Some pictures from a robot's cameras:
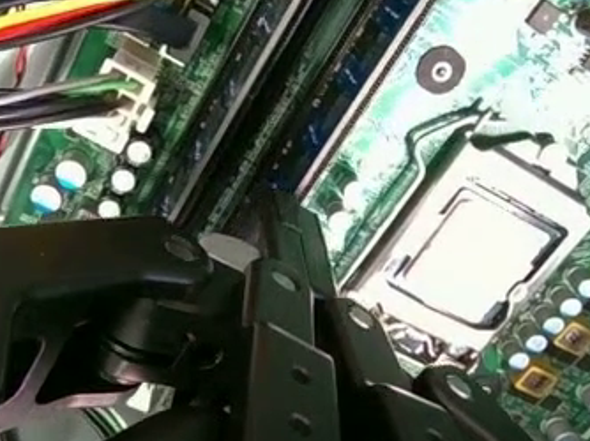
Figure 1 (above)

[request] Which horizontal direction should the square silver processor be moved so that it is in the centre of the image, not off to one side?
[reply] left
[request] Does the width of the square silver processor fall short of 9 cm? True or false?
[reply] true
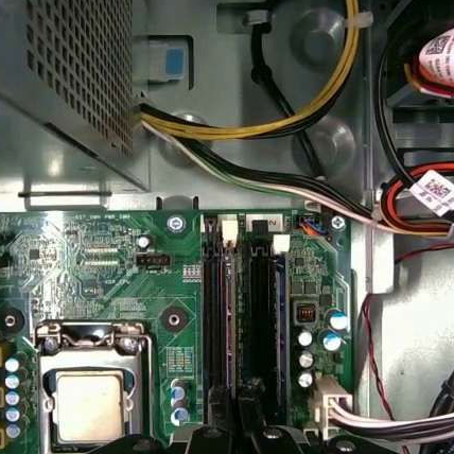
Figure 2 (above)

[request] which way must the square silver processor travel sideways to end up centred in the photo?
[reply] right
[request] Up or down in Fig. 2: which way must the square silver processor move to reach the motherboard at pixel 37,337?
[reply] up
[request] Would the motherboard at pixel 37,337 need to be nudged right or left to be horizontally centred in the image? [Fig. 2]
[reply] right
